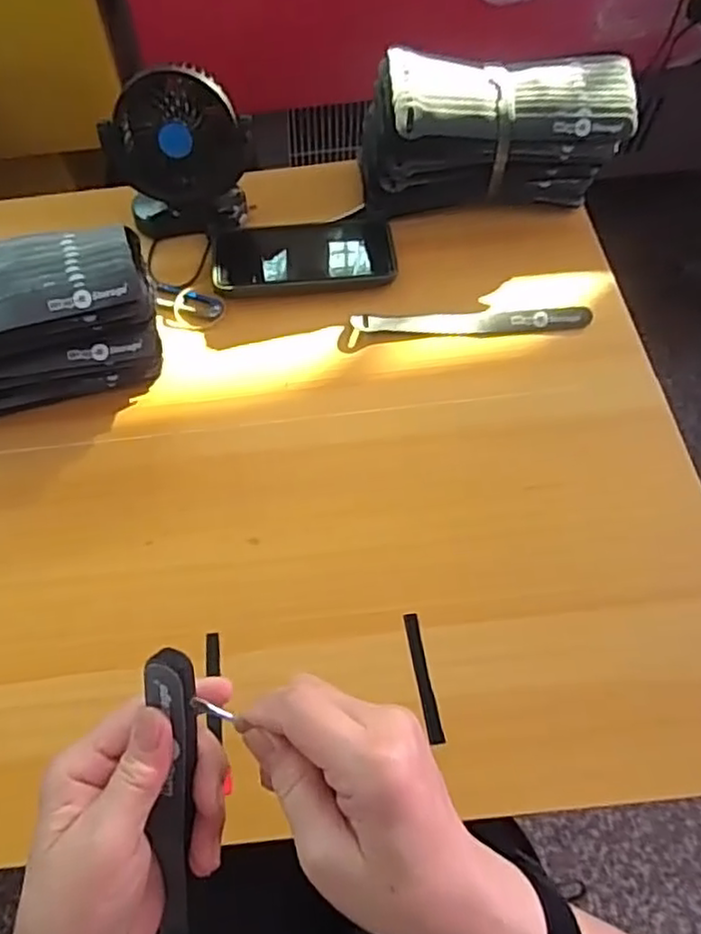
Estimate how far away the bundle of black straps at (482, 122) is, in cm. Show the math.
Edges: (361, 127), (634, 136)
Actual size ≈ 24.3 cm
Apparent size = √((634 − 361)² + (136 − 127)²) = 273 px
Focal length ≈ 670 px
Distance from the camera = focal length × actual size / apparent size = 670 × 24.3 / 273 = 59.6 cm
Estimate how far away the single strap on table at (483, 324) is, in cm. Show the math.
Edges: (347, 332), (593, 314)
Actual size ≈ 21.0 cm
Apparent size = √((593 − 347)² + (332 − 314)²) = 247 px
Distance from the camera = focal length × actual size / apparent size = 670 × 21.0 / 247 = 57.0 cm
